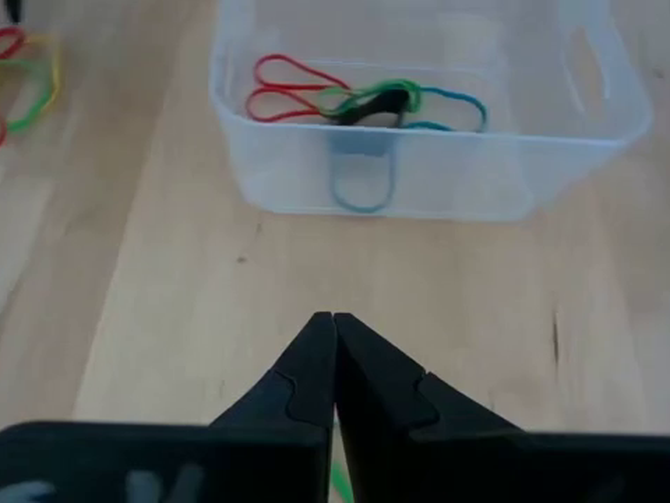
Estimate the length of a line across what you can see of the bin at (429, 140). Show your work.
True size ≈ 19.1 cm
Opposite edges: (215, 110), (651, 110)
Size in the image = 651 - 215 = 436 px
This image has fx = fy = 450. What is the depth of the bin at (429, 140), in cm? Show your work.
Depth = focal length * true size / size in the image = 450 * 19.1 / 436 = 19.7 cm
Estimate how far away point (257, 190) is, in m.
0.243
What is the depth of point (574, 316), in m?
0.240
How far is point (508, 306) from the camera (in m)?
0.241
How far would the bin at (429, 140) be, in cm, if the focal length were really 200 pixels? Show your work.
Depth = focal length * true size / size in the image = 200 * 19.1 / 436 = 8.8 cm
